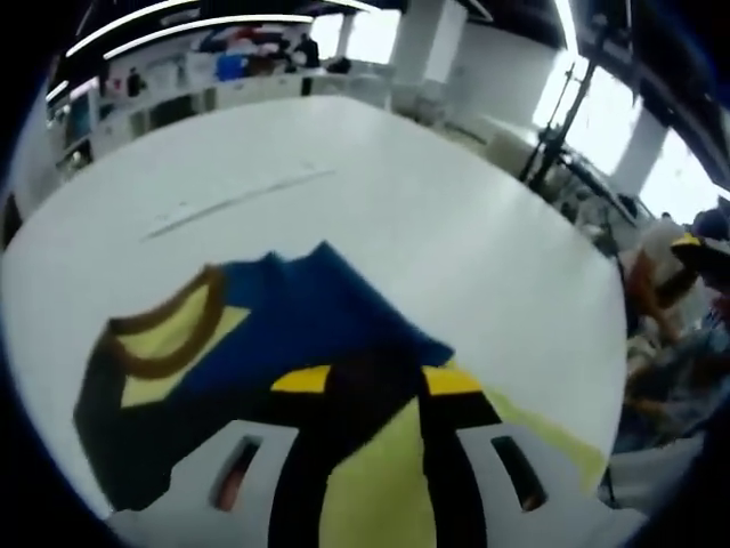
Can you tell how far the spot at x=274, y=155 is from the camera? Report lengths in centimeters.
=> about 35.3 centimeters
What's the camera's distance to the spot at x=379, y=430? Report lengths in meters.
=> about 0.134 meters
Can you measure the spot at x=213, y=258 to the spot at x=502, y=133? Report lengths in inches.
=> about 85.2 inches
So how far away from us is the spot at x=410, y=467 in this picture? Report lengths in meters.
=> about 0.118 meters
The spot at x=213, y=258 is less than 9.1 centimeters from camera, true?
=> no
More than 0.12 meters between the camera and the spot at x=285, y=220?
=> yes
